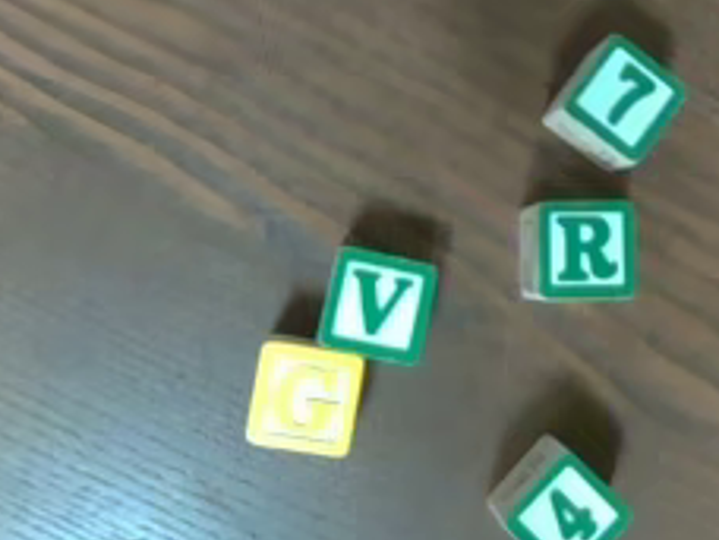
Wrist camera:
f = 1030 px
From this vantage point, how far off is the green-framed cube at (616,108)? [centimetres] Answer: 31.5 centimetres
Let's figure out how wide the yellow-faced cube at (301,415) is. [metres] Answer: 0.030 metres
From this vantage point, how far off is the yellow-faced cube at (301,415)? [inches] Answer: 11.8 inches
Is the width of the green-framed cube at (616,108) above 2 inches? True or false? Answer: false
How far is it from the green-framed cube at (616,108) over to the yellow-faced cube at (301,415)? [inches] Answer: 5.2 inches
